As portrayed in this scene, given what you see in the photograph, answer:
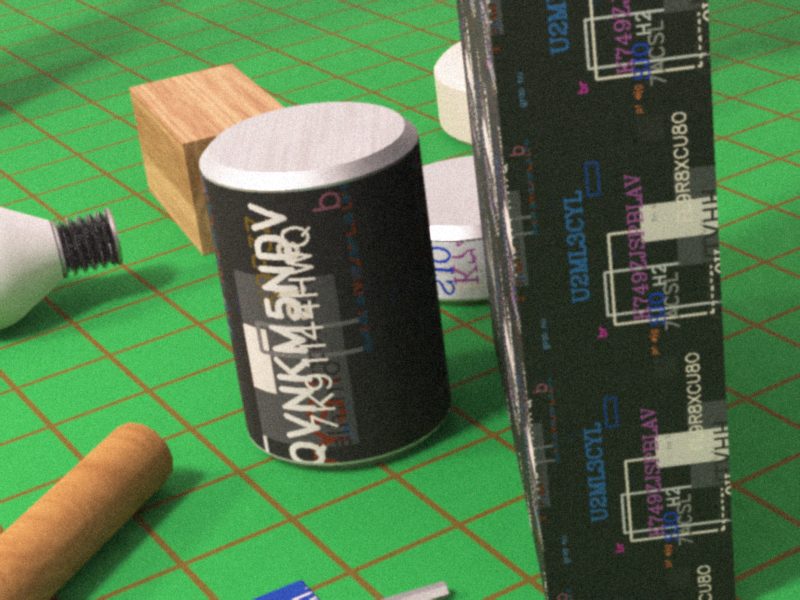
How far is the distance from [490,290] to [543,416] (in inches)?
6.57

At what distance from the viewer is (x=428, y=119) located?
0.910m

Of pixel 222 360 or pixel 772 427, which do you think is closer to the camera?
pixel 772 427

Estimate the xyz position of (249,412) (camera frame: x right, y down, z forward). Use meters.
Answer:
(-0.053, 0.039, 0.606)

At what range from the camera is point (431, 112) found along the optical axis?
0.920 meters

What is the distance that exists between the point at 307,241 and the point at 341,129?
47 millimetres

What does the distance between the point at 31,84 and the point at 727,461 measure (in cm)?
67.8

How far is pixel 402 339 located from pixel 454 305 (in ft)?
0.407

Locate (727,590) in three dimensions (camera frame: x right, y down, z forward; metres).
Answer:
(0.094, 0.083, 0.498)

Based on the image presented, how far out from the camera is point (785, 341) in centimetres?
64.2

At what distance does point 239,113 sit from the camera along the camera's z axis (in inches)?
30.93

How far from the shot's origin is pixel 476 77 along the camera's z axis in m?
0.531

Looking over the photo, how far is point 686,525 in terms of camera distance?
48.8cm

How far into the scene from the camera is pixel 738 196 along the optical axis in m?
0.769

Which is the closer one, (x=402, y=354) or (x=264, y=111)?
(x=402, y=354)

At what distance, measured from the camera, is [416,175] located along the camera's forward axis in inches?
22.61

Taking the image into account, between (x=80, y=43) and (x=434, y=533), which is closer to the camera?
(x=434, y=533)
